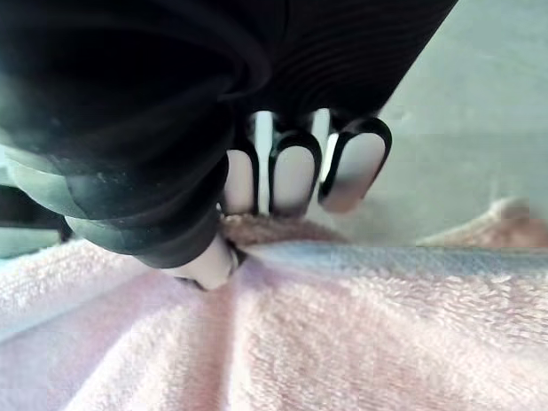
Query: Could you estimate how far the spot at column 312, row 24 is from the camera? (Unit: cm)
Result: 6.1 centimeters.
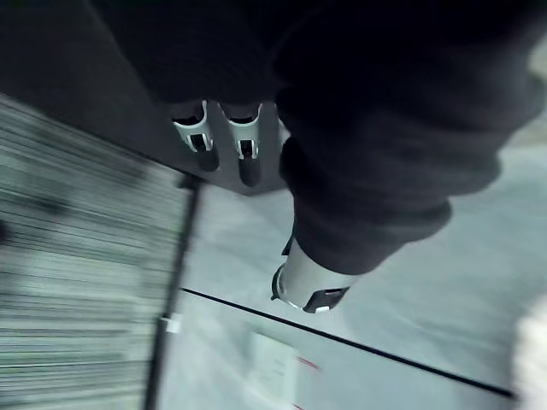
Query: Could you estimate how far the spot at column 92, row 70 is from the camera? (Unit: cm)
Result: 14.0 centimeters.
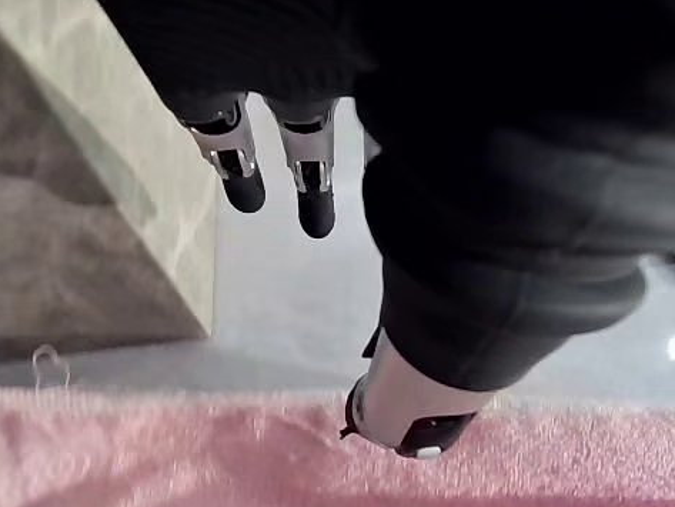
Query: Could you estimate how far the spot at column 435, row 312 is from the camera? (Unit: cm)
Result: 7.5 centimeters.
